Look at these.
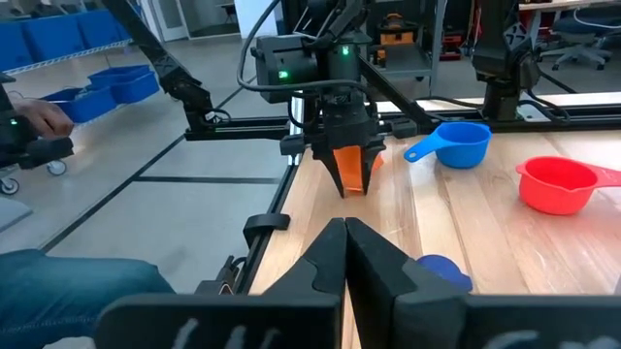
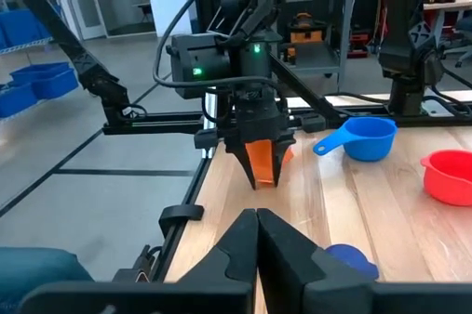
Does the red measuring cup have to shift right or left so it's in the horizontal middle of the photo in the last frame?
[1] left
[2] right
1
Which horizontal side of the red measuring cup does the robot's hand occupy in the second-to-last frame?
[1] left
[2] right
1
